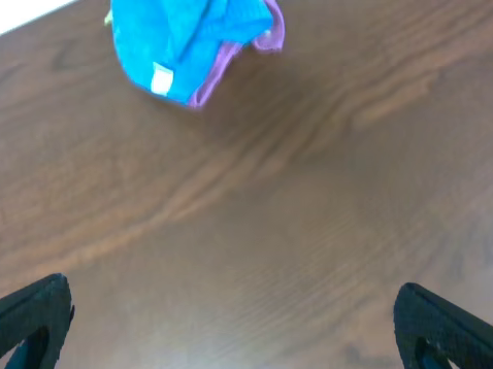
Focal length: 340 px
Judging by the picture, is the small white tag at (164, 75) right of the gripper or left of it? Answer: left
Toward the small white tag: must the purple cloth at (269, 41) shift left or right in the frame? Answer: left
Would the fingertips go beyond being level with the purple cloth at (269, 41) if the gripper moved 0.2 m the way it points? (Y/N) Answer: N
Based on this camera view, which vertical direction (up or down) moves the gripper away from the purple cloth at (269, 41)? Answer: down
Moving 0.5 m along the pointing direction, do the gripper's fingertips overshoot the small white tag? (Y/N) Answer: Y
